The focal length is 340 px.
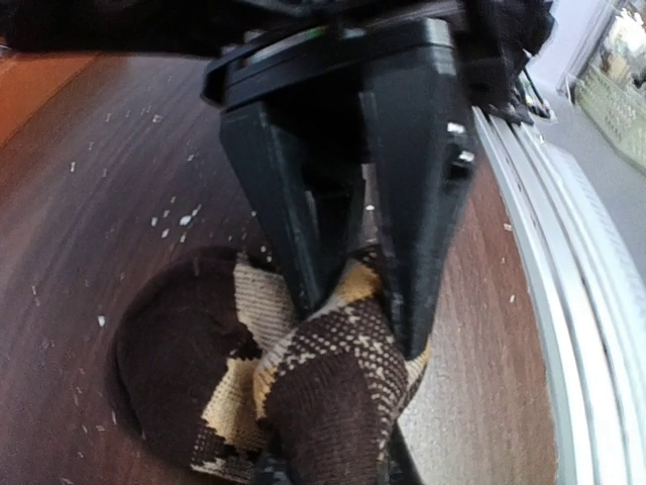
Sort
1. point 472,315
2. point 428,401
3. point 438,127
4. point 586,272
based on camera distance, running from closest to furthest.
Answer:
point 438,127 < point 428,401 < point 472,315 < point 586,272

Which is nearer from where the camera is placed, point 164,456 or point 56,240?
point 164,456

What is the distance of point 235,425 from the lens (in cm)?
8.8

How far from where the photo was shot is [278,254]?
96 millimetres

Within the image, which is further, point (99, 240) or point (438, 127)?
point (99, 240)

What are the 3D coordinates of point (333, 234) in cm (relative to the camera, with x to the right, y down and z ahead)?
(0.0, -0.5, 11.0)

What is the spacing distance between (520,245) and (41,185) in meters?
0.290

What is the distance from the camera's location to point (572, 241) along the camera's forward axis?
205 mm

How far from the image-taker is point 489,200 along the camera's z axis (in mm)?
211

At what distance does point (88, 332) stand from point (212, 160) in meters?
0.115

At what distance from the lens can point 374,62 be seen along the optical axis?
0.071 meters

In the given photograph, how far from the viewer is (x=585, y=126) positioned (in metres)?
0.419

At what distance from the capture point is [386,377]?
0.074 m

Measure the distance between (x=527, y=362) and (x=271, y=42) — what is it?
0.553ft

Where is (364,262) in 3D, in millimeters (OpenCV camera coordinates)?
(10, 3, 99)

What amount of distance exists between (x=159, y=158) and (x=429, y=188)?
162 mm

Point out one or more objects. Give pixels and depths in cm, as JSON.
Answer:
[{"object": "socks", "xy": [333, 394], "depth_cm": 6.9}]

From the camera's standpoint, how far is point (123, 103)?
205 millimetres
